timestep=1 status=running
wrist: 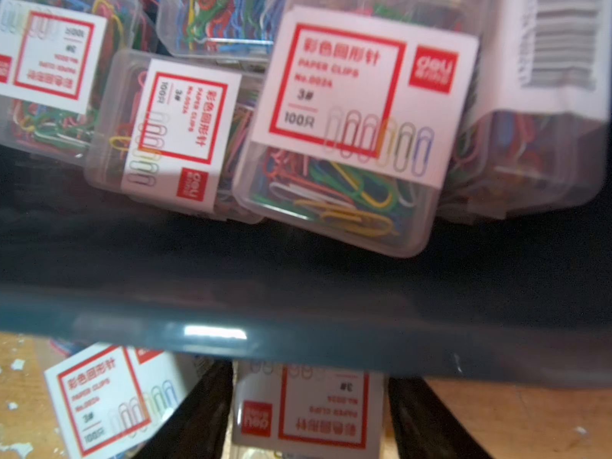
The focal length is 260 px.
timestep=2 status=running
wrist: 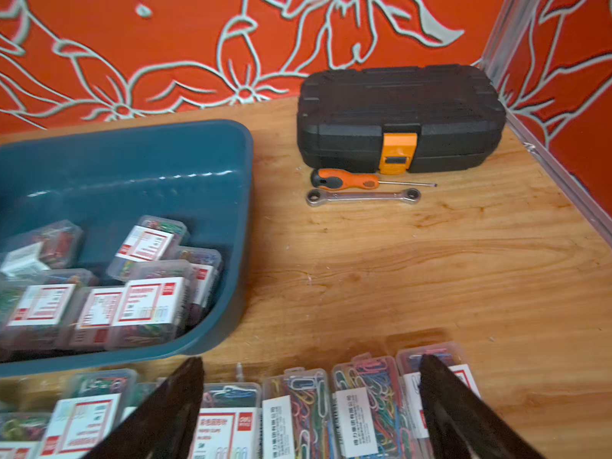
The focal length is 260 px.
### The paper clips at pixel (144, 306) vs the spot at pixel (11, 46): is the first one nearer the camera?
yep

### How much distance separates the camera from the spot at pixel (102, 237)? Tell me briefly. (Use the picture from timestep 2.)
About 31.9 centimetres.

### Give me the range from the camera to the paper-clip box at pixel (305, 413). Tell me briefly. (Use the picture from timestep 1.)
8.8 centimetres.

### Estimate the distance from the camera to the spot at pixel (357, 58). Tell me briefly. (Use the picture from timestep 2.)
45.2 centimetres.

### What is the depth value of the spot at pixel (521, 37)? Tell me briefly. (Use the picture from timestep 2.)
41.9 centimetres.

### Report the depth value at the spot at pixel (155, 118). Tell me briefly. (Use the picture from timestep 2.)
Estimated at 45.8 centimetres.

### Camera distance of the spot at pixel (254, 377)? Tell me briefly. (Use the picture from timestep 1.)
Close to 8.9 centimetres.

